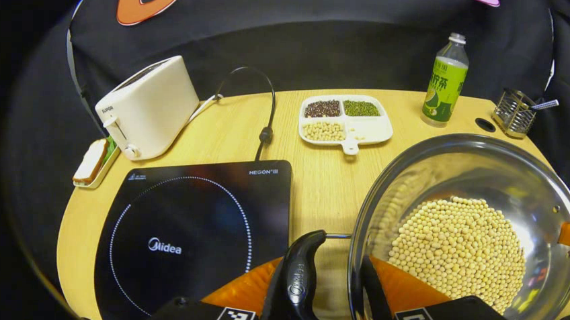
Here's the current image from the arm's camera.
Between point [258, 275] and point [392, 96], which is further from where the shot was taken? point [392, 96]
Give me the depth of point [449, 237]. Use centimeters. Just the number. 14.4
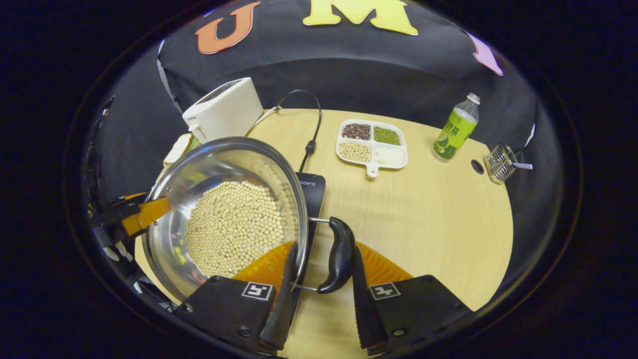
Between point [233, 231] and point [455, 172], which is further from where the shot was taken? point [455, 172]
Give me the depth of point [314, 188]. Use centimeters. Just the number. 23.9
